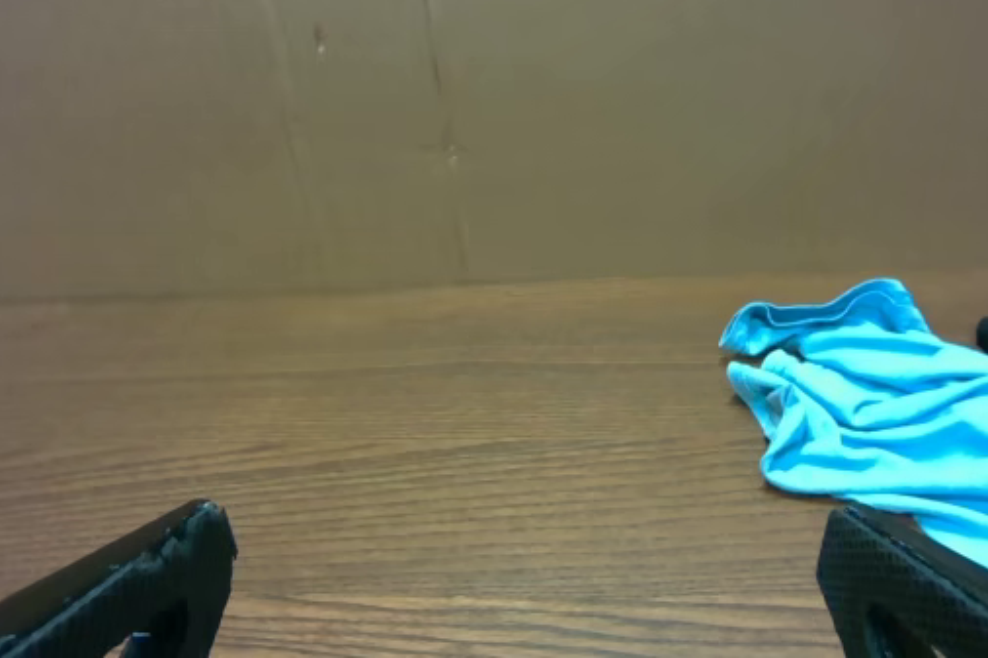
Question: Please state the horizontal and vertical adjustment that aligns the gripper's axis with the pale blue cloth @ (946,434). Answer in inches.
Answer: right by 9.1 / down by 5.5

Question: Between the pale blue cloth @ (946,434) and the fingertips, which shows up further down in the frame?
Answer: the fingertips

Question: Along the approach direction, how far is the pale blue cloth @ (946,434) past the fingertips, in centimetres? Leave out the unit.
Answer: 21.6

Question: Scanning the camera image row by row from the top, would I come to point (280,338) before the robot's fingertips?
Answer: yes

